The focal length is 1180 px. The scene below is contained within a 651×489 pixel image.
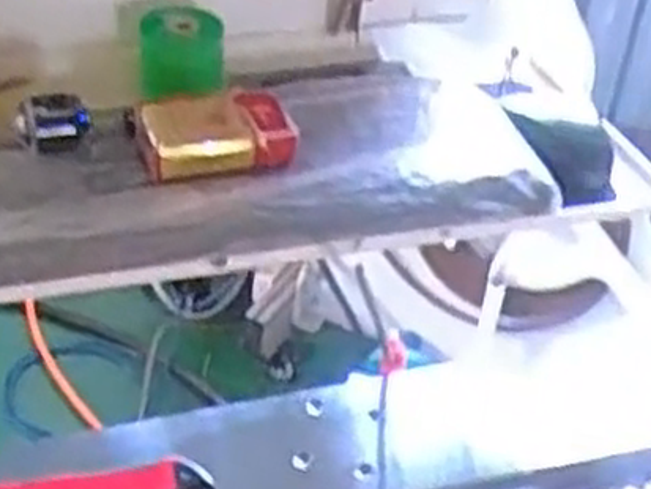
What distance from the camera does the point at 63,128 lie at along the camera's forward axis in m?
0.74

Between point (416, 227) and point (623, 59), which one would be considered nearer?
point (416, 227)

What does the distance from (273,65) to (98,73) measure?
138 millimetres

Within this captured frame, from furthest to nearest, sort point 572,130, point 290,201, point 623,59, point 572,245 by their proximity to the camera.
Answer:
point 623,59 → point 572,245 → point 572,130 → point 290,201

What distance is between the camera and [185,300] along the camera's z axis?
7.653 ft

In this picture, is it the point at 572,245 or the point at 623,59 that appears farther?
the point at 623,59

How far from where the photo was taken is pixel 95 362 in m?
2.22

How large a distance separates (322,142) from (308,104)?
4.6 cm

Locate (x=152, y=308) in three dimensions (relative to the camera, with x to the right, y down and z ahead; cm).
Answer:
(-33.5, 12.3, 226.3)

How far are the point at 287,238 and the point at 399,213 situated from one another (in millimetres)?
71

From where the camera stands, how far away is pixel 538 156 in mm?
789

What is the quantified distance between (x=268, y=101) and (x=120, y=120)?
9.8cm

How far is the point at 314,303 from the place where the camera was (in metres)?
2.26

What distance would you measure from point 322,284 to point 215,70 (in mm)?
1452

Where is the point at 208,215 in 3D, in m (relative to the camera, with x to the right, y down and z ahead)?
(-0.070, -0.017, 0.702)

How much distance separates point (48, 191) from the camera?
71.1 cm

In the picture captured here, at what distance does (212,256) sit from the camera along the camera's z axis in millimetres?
701

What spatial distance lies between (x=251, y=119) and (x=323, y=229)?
85 mm

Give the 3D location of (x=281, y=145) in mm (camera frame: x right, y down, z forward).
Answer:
(-28, -62, 740)

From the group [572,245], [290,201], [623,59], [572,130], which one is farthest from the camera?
[623,59]

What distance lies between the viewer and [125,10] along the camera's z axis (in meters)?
0.86

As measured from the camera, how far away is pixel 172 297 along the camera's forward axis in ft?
7.57

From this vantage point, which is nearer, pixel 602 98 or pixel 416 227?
pixel 416 227
